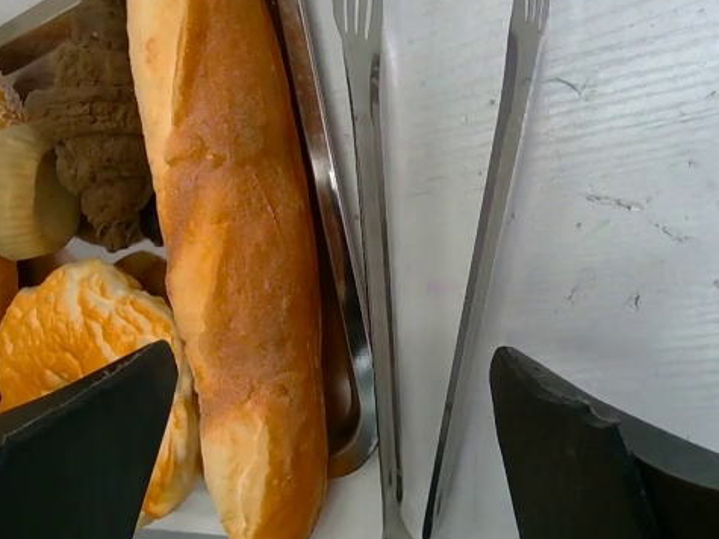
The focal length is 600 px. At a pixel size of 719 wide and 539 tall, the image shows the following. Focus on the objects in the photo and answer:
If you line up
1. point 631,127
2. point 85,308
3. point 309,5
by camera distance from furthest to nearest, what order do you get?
1. point 85,308
2. point 309,5
3. point 631,127

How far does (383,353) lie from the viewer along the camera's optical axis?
264 millimetres

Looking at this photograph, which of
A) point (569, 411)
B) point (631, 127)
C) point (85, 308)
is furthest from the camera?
point (85, 308)

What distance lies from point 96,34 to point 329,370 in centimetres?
18.8

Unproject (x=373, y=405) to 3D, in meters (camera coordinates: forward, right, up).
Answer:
(0.269, 0.006, -0.062)

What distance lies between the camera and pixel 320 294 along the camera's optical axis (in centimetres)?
27.3

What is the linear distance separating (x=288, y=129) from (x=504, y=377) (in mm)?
160

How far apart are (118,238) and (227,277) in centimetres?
9.6

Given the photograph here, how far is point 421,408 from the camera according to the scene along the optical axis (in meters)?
0.260

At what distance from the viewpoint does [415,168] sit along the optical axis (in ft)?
0.811

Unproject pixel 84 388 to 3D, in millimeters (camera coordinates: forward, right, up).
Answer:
(109, -51, -22)

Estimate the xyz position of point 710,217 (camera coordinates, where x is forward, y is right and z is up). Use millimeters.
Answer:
(203, 120, 18)

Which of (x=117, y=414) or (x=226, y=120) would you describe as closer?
(x=117, y=414)

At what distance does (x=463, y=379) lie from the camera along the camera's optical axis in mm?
250

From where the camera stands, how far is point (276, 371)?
0.246 m

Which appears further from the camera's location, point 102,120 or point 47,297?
point 47,297

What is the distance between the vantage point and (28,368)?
30.8 centimetres

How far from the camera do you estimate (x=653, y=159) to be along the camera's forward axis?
20.9cm

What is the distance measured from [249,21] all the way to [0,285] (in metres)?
0.225

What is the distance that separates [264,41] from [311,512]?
0.204m

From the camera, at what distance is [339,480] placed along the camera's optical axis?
284 millimetres

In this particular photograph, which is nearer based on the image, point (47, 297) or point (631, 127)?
point (631, 127)

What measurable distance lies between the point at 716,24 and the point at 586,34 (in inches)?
1.59
